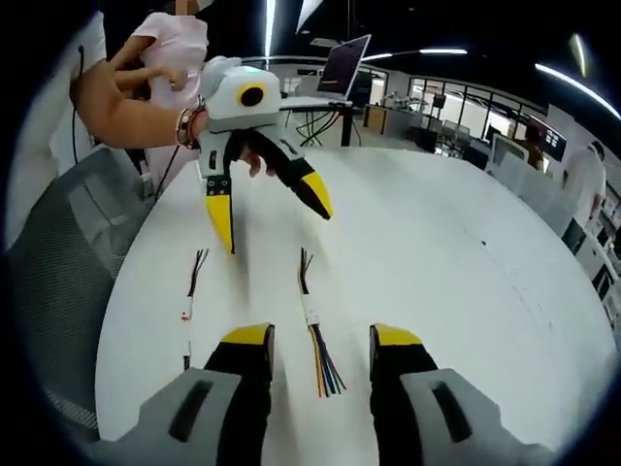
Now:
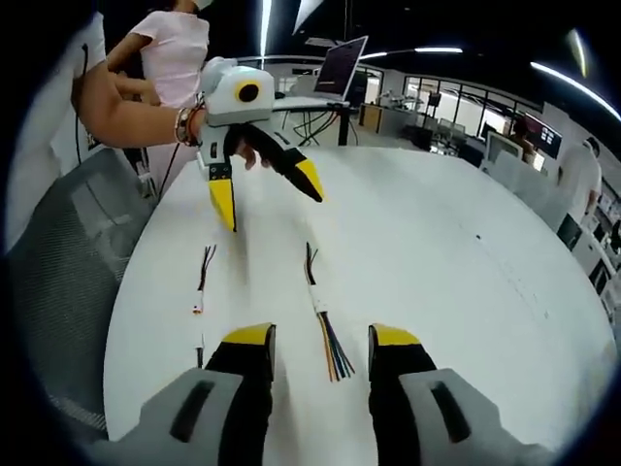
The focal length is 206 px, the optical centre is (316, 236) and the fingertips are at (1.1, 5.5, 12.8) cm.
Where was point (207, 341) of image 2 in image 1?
[194, 350]
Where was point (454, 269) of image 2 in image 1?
[458, 276]
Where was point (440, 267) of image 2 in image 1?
[442, 274]
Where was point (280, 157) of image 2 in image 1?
[286, 168]
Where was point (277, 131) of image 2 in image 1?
[283, 138]
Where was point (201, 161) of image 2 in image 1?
[199, 171]
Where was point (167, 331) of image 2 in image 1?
[156, 336]
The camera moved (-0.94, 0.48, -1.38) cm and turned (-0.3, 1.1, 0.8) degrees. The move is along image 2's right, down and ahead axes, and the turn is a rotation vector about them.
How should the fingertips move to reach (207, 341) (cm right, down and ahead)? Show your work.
In image 1: (194, 350)
Lens distortion: too large to triangulate
Depth ≈ 15.4 cm
Right of the camera ≈ -10.2 cm
Down from the camera ≈ 9.9 cm
From the fingertips = (right, down, depth) - fingertips = (-10.2, 9.9, 15.4) - (1.1, 5.5, 12.8) = (-11.3, 4.4, 2.6) cm
Between the fingers? no
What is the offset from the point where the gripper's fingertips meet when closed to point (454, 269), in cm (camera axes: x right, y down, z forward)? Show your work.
In image 1: (458, 276)
Lens distortion: too large to triangulate
Depth ≈ 24.1 cm
Right of the camera ≈ 19.4 cm
Down from the camera ≈ 4.7 cm
From the fingertips = (right, down, depth) - fingertips = (19.4, 4.7, 24.1) - (1.1, 5.5, 12.8) = (18.3, -0.8, 11.3) cm
Between the fingers? no
